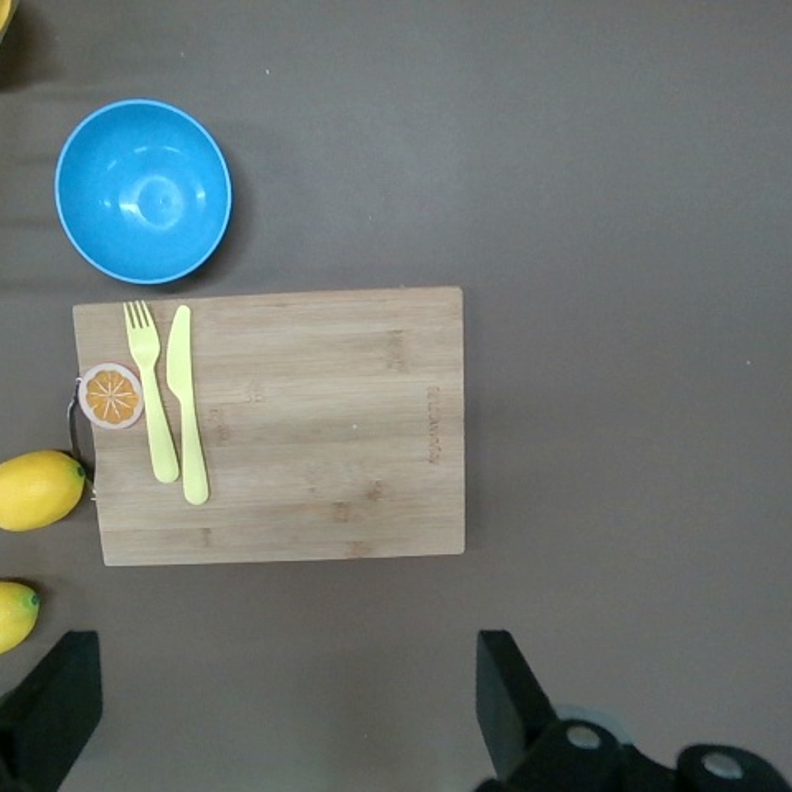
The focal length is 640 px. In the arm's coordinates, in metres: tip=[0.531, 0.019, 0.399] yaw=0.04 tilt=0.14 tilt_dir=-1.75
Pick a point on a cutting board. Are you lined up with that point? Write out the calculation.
Cutting board: pixel (330, 391)
Spot straight below the gripper: (332, 375)
Gap right in the image ≈ -0.001 m
Gap up in the image ≈ -0.015 m
Image right, in the arm's axes = (cos(yaw), sin(yaw)) = (cos(0.04), sin(0.04)) = (0.999, 0.040)
Image up, in the arm's axes = (-sin(yaw), cos(yaw)) = (-0.040, 0.999)
Move = gap right × image right + gap up × image up = -0.001 × (0.999, 0.040) + (-0.015) × (-0.040, 0.999) = (0.000, -0.015) m
Target = tip + move = (0.531, 0.019) + (0.000, -0.015) = (0.531, 0.004) m
Distance to move = √(0.000² + (-0.015)²) = 0.015 m
Lined up (within 0.02 m)? 0.015 < 0.02, so yes
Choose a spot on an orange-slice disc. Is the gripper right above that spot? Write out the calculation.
Orange-slice disc: pixel (111, 388)
Spot straight below the gripper: (332, 375)
Gap right in the image ≈ -0.189 m
Gap up in the image ≈ -0.008 m
Image right, in the arm's axes = (cos(yaw), sin(yaw)) = (cos(0.04), sin(0.04)) = (0.999, 0.040)
Image up, in the arm's axes = (-sin(yaw), cos(yaw)) = (-0.040, 0.999)
Move = gap right × image right + gap up × image up = -0.189 × (0.999, 0.040) + (-0.008) × (-0.040, 0.999) = (-0.188, -0.016) m
Target = tip + move = (0.531, 0.019) + (-0.188, -0.016) = (0.343, 0.003) m
Distance to move = √((-0.188)² + (-0.016)²) = 0.189 m
Lined up (within 0.02 m)? 0.189 ≥ 0.02, so no
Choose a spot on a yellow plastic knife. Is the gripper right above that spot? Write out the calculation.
Yellow plastic knife: pixel (180, 345)
Spot straight below the gripper: (332, 375)
Gap right in the image ≈ -0.127 m
Gap up in the image ≈ 0.028 m
Image right, in the arm's axes = (cos(yaw), sin(yaw)) = (cos(0.04), sin(0.04)) = (0.999, 0.040)
Image up, in the arm's axes = (-sin(yaw), cos(yaw)) = (-0.040, 0.999)
Move = gap right × image right + gap up × image up = -0.127 × (0.999, 0.040) + 0.028 × (-0.040, 0.999) = (-0.128, 0.023) m
Target = tip + move = (0.531, 0.019) + (-0.128, 0.023) = (0.403, 0.042) m
Distance to move = √((-0.128)² + 0.023²) = 0.130 m
Lined up (within 0.02 m)? 0.130 ≥ 0.02, so no
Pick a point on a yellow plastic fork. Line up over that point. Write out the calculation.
Yellow plastic fork: pixel (144, 339)
Spot straight below the gripper: (332, 375)
Gap right in the image ≈ -0.157 m
Gap up in the image ≈ 0.034 m
Image right, in the arm's axes = (cos(yaw), sin(yaw)) = (cos(0.04), sin(0.04)) = (0.999, 0.040)
Image up, in the arm's axes = (-sin(yaw), cos(yaw)) = (-0.040, 0.999)
Move = gap right × image right + gap up × image up = -0.157 × (0.999, 0.040) + 0.034 × (-0.040, 0.999) = (-0.158, 0.028) m
Target = tip + move = (0.531, 0.019) + (-0.158, 0.028) = (0.373, 0.047) m
Distance to move = √((-0.158)² + 0.028²) = 0.160 m
Lined up to begin with (within 0.02 m)? 0.160 ≥ 0.02, so no
